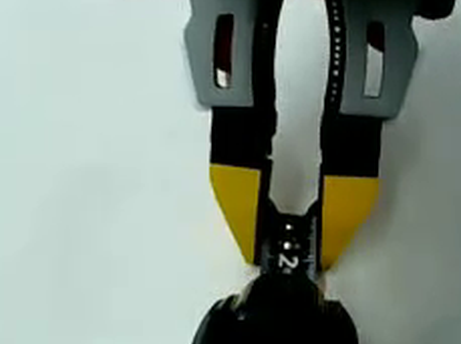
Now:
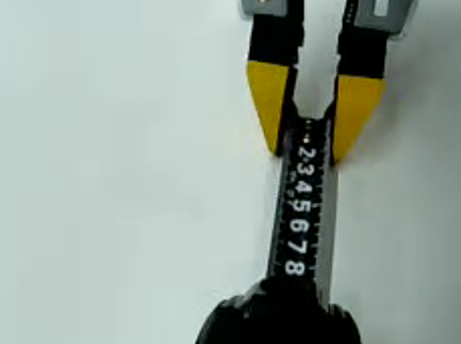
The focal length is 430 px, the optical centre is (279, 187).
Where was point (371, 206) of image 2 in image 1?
hidden
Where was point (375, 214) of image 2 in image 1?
hidden
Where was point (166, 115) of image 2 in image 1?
[151, 115]
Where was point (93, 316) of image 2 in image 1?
[86, 322]
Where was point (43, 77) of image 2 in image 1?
[27, 82]
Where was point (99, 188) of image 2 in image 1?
[87, 192]
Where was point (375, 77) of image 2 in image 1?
moved
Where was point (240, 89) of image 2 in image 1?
hidden
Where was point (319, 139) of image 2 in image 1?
moved
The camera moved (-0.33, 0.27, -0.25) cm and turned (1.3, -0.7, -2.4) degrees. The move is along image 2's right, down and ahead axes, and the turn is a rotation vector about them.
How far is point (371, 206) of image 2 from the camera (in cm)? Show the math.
In image 1: hidden, so can't triangulate
Estimated depth ≈ 20.3 cm
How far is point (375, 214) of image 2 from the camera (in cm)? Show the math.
In image 1: hidden, so can't triangulate
Estimated depth ≈ 20.0 cm
